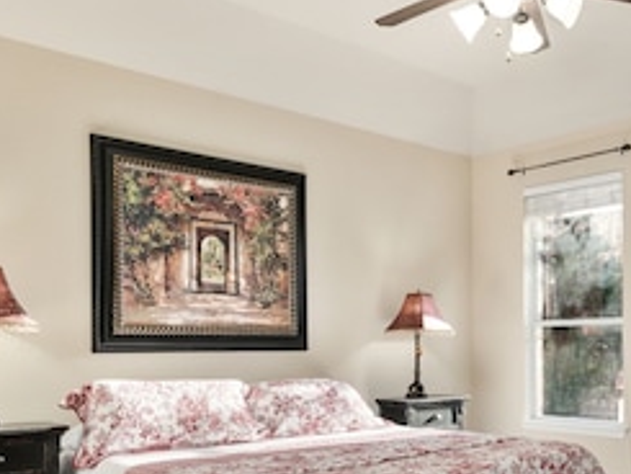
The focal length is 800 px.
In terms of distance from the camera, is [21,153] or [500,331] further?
[500,331]

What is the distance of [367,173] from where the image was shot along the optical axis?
576 centimetres

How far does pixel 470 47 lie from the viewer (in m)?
5.45

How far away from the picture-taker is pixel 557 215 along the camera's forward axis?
5770 millimetres

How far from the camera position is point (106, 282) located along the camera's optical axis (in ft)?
15.2

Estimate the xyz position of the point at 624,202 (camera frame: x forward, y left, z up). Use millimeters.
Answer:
(5234, -2101, 255)

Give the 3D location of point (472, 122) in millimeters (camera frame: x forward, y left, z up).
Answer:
(6290, -1241, 887)

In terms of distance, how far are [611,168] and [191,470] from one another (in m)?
3.54

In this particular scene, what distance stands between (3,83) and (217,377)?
1865 millimetres

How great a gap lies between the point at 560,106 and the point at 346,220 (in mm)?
1723

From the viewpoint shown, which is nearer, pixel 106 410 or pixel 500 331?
pixel 106 410

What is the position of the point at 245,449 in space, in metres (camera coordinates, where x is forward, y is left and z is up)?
(3.94, 0.33, -1.04)

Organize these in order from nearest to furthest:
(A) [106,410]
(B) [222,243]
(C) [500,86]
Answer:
(A) [106,410], (B) [222,243], (C) [500,86]

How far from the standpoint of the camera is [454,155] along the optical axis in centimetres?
628

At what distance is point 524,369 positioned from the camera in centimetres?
580

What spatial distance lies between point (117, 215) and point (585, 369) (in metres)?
3.25

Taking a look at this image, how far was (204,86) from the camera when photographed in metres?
5.10

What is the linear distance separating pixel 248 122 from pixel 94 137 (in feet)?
3.15

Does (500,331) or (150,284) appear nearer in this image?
(150,284)

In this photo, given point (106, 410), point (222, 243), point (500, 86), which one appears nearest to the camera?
point (106, 410)

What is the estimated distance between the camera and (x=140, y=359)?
15.4 ft

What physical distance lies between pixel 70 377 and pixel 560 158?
3.51m

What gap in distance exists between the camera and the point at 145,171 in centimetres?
481
